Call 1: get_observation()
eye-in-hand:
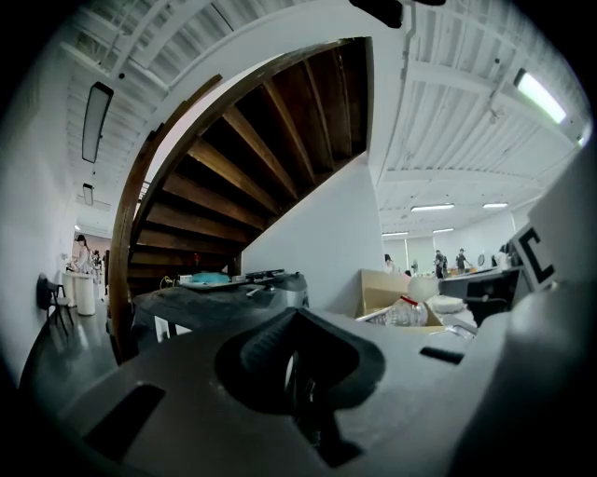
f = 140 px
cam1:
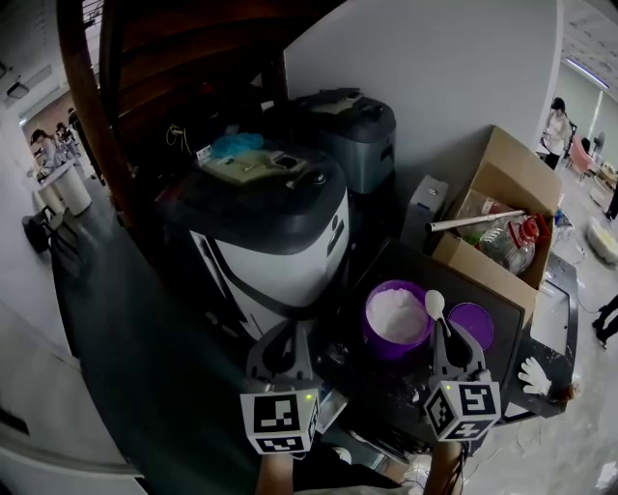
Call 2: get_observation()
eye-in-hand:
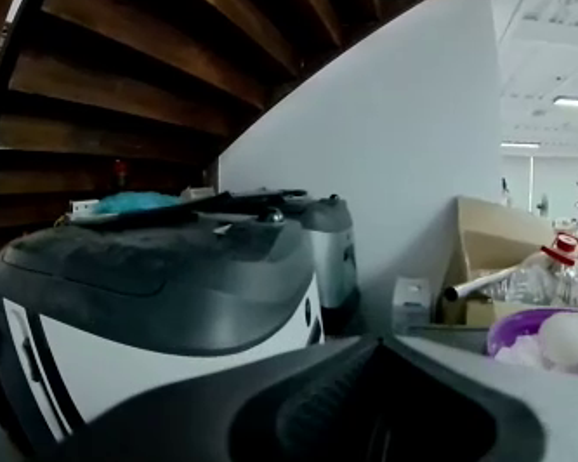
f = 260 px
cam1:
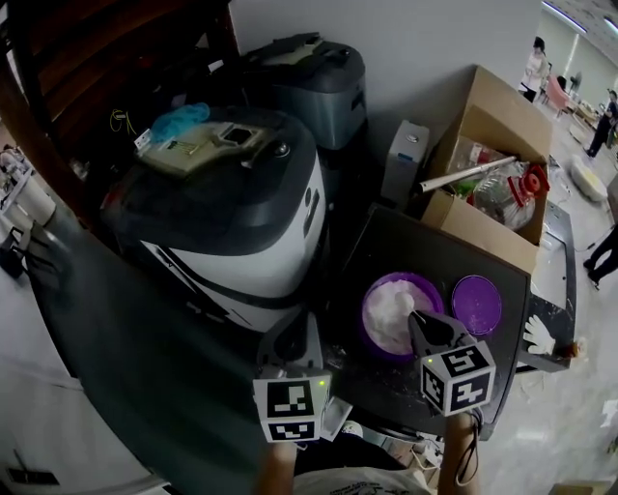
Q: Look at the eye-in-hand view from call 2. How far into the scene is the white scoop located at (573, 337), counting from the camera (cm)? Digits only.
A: 11.6
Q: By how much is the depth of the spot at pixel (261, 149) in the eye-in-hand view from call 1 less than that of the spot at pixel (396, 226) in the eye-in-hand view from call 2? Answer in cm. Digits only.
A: 44.2
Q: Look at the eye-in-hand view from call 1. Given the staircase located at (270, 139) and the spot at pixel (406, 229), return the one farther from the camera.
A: spot at pixel (406, 229)
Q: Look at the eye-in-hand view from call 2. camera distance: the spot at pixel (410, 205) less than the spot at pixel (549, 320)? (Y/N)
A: N
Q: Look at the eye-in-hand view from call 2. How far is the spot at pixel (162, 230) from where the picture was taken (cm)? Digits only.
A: 40.9
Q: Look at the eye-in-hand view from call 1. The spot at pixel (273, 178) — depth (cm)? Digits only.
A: 115.8
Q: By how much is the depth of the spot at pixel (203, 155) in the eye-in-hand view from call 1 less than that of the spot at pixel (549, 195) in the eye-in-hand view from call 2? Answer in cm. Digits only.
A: 291.3
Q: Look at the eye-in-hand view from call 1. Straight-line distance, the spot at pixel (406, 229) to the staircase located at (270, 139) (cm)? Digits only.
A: 589.2
